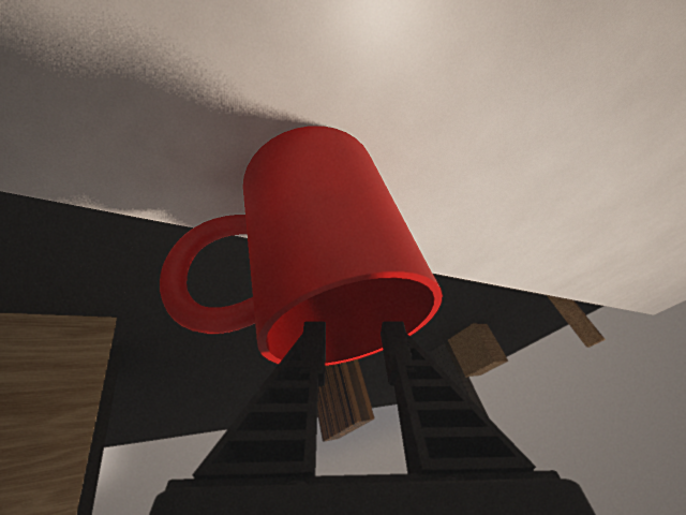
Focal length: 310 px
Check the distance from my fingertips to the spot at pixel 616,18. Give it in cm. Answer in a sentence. Distance from the claw tips to the spot at pixel 616,18 is estimated at 18.4 cm.
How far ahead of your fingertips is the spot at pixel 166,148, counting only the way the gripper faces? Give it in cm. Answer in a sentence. The forward offset of the spot at pixel 166,148 from the gripper's fingertips along the gripper's pointing direction is 5.4 cm.
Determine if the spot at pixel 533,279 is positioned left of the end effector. No.
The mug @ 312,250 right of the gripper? No.
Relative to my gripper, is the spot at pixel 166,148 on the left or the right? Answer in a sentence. The lateral correction needed for the spot at pixel 166,148 is to the left.
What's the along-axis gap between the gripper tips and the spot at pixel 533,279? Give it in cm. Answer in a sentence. For the fingertips to be even with the spot at pixel 533,279, the arm must advance 18.1 cm.
